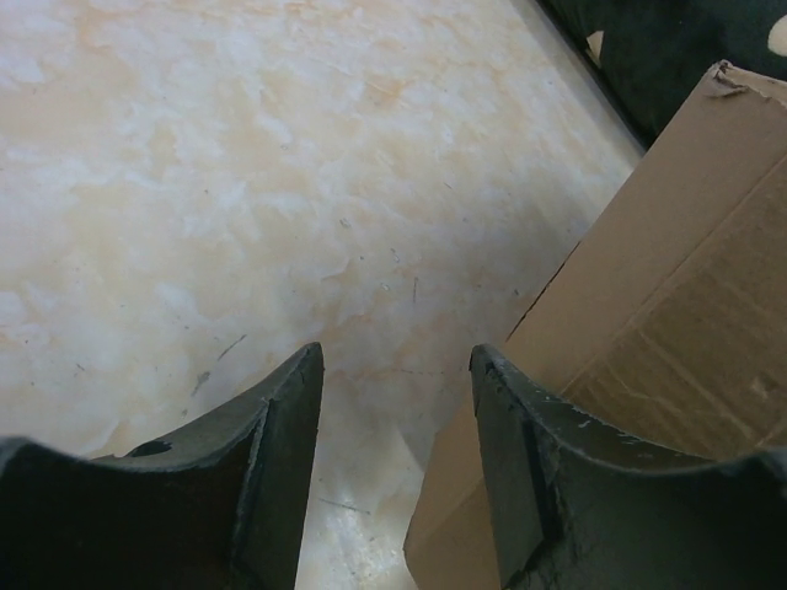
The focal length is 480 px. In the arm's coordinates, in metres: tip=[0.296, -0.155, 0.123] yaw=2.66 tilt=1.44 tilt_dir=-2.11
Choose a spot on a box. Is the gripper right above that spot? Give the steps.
Box: pixel (657, 328)
Spot straight below the gripper: (302, 440)
Error right in the image ≈ 0.040 m
Error up in the image ≈ -0.008 m (measured parallel to the ground, though from here the point appears above the landing spot)
Image right, in the arm's axes = (cos(yaw), sin(yaw)) = (cos(2.66), sin(2.66)) = (-0.886, 0.463)
Image up, in the arm's axes = (-sin(yaw), cos(yaw)) = (-0.463, -0.886)
Move = error right × image right + error up × image up = 0.040 × (-0.886, 0.463) + (-0.008) × (-0.463, -0.886) = (-0.032, 0.026) m
New position = tip + move = (0.296, -0.155) + (-0.032, 0.026) = (0.264, -0.129) m
Length of the move = √((-0.032)² + 0.026²) = 0.041 m
Lined up (within 0.02 m)? 0.041 ≥ 0.02, so no
